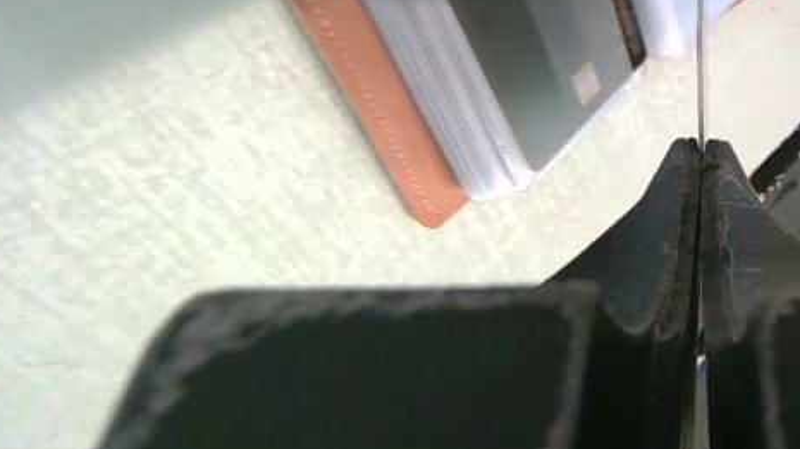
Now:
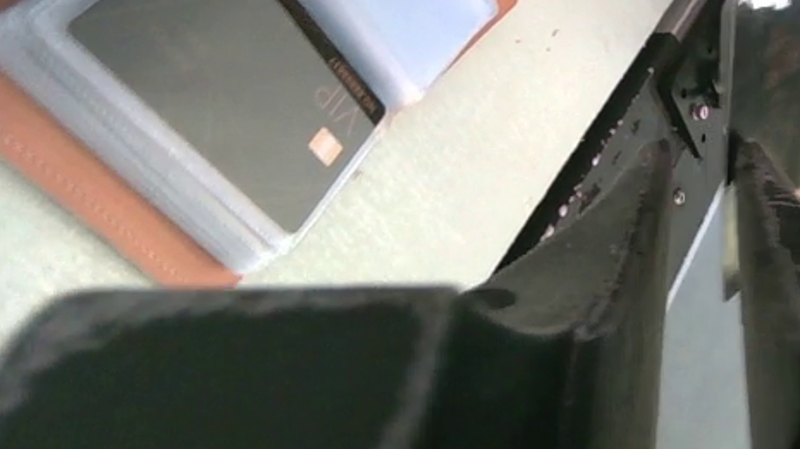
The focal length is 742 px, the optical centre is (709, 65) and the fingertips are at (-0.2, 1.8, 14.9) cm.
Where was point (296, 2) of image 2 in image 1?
out of view
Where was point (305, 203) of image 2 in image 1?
[552, 140]
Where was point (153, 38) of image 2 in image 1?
out of view
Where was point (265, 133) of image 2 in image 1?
[538, 57]
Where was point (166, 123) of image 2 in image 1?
[459, 25]
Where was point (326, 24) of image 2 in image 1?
out of view
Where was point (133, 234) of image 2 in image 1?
[391, 131]
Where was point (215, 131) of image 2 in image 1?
[497, 47]
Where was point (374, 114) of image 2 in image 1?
[635, 57]
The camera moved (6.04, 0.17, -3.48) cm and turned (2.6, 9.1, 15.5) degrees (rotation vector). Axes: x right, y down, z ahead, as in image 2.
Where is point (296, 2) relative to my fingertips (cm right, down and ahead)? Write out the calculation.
Match in image 1: out of view, so can't triangulate
Depth ≈ 22.8 cm
Right of the camera = (x − centre x) × depth / focal length = (296 − 709) × 22.8 / 742 = -12.7 cm
Down from the camera = (y − centre y) × depth / focal length = (2 − 65) × 22.8 / 742 = -1.9 cm
From the fingertips = (right, down, depth) − fingertips = (-12.7, -1.9, 22.8) − (-0.2, 1.8, 14.9) = (-12.5, -3.7, 7.9) cm
Between the fingers? no
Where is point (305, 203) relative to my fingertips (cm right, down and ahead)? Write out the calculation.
Match in image 1: (552, 140)
Lens distortion: small
Without the rotation = (552, 140) rotated by (-2.6, -9.1, -15.5) degrees = (456, 236)
Shift in x = 456 − 305 = 151 px
Pixels from centre = 456 − 709 = -253 px
Depth = (focal length × move right − pixels from centre × move ahead) / shift = (742 × 6.04 − (-253) × (-3.48)) / 151 = (4481.68 − 880.44) / 151 = 3601.24 / 151 = 23.8 cm
Right of the camera ≈ -13.1 cm
Down from the camera ≈ 4.5 cm
From the fingertips = (right, down, depth) − fingertips = (-13.1, 4.5, 23.8) − (-0.2, 1.8, 14.9) = (-12.9, 2.7, 8.9) cm
Between the fingers? no
